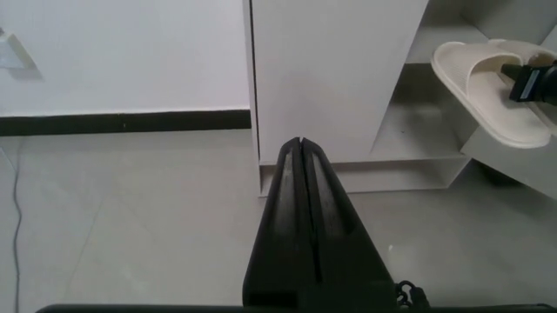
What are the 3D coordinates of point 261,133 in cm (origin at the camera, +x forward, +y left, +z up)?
(49.3, 2.4, 4.4)

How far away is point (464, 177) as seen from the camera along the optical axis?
706 millimetres

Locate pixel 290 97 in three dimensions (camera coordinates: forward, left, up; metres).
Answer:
(0.441, -0.023, 0.095)

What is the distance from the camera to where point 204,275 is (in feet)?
1.815

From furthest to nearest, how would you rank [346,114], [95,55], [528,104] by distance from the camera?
[95,55], [346,114], [528,104]

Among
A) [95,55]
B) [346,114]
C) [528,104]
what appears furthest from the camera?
[95,55]

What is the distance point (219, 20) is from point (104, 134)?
0.442 meters

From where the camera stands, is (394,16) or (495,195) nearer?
(394,16)

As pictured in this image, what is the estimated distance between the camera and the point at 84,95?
675mm

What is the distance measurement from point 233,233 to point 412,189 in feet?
1.444

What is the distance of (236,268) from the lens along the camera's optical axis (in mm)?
561

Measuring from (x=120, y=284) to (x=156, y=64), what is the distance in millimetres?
467

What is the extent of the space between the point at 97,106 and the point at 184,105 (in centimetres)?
21.2

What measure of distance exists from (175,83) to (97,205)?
0.333 meters

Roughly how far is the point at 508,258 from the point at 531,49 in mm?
468

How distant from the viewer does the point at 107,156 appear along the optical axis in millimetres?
711

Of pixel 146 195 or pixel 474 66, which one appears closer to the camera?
pixel 474 66

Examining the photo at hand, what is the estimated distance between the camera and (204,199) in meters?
0.651

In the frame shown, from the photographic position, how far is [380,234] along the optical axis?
61.4 cm

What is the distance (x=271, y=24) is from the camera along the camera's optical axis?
35.4 cm

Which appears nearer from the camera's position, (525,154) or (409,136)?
(525,154)

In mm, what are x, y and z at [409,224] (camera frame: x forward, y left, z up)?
(633, -304, -150)

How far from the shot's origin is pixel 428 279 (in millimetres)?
559
